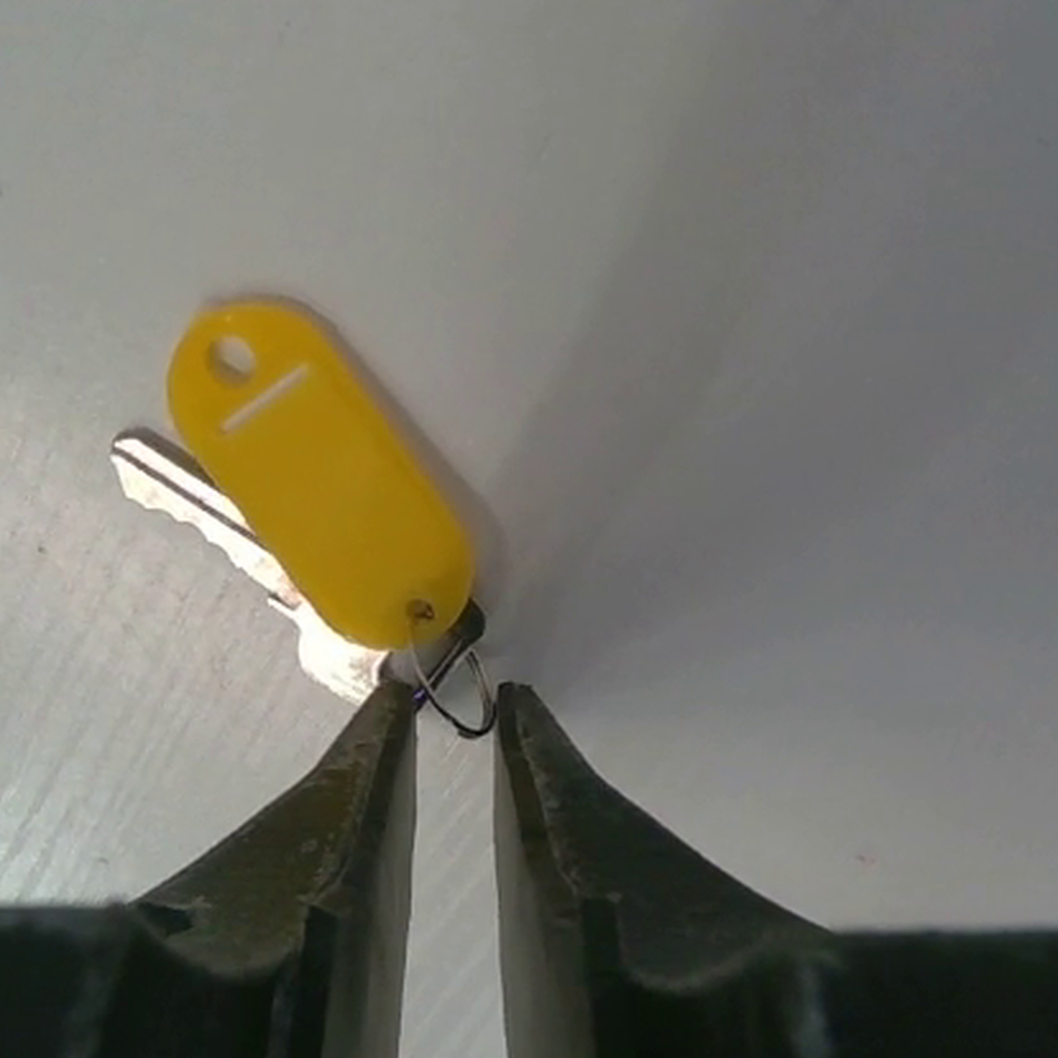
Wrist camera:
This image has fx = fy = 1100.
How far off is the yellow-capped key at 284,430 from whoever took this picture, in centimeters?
13.7 cm
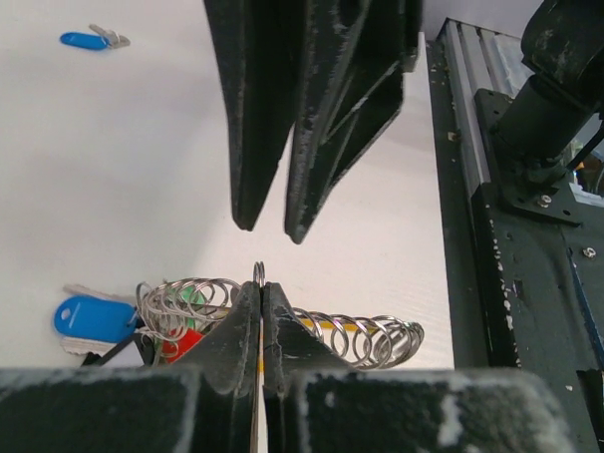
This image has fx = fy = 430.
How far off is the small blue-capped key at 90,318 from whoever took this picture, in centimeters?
22.6 cm
